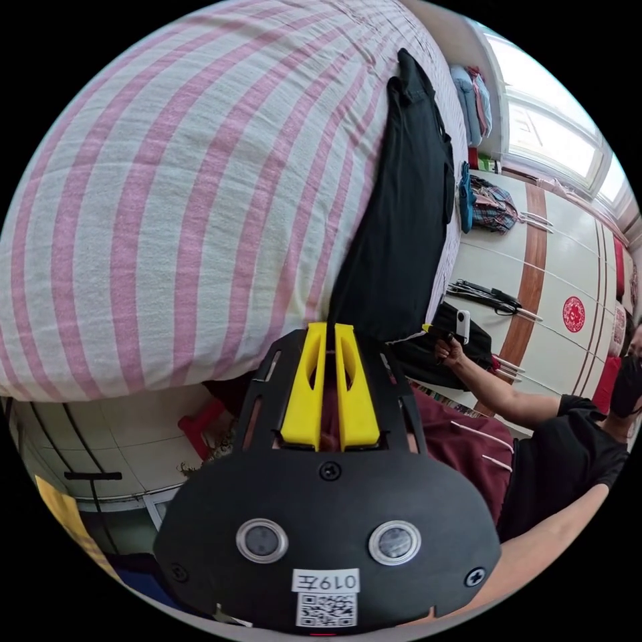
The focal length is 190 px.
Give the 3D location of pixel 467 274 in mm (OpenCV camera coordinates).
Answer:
(1471, -510, 1552)

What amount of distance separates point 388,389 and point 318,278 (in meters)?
0.136

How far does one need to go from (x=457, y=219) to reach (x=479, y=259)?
101.6 cm

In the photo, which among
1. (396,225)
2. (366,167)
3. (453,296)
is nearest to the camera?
(366,167)

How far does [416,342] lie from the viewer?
1738 millimetres

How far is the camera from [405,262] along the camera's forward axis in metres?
0.335

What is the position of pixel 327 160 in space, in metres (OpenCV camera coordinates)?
(0.004, -0.155, 0.139)

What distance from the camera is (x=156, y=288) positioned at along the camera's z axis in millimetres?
84

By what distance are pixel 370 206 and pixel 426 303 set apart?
526 mm

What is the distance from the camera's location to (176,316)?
0.332 ft

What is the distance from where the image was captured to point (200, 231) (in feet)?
0.305

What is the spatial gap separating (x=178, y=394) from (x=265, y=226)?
0.941 meters

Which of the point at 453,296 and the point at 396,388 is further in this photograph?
the point at 453,296

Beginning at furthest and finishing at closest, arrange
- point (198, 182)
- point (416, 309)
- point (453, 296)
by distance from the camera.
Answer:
point (453, 296) > point (416, 309) > point (198, 182)

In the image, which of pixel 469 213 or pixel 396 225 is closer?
pixel 396 225

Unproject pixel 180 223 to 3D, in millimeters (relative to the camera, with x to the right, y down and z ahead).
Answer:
(-83, -59, 80)

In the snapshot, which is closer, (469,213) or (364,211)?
(364,211)

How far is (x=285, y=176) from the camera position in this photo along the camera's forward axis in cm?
11.6

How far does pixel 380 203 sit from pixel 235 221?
18.4cm

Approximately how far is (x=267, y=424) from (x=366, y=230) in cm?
21.6

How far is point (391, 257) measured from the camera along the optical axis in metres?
0.278

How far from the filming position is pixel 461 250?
61.69 inches

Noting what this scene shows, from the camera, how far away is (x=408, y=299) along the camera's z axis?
417 mm
